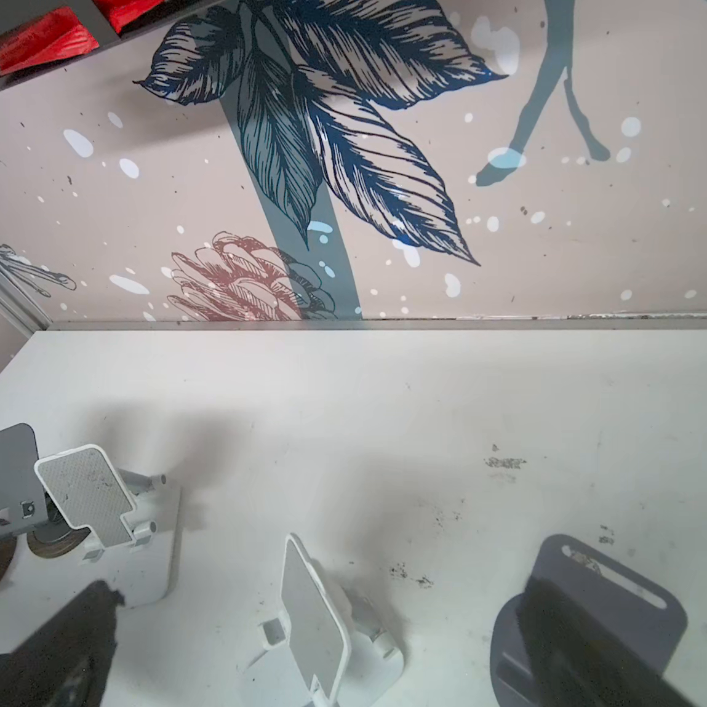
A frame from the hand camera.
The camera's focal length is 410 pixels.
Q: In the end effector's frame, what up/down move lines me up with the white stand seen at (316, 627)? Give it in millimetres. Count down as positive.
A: 127
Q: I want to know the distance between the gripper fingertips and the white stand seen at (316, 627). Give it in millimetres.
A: 148
